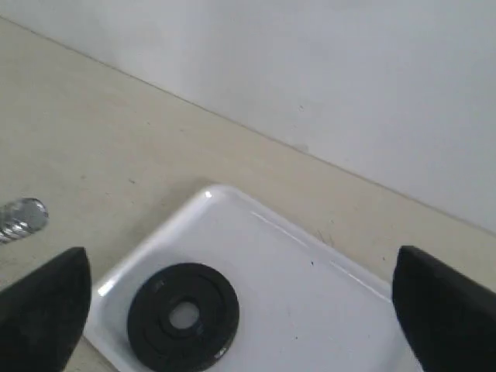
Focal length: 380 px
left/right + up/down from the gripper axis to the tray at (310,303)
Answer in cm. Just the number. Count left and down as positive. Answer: (-6.1, 16.5)
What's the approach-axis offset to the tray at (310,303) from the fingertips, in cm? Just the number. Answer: 18.3
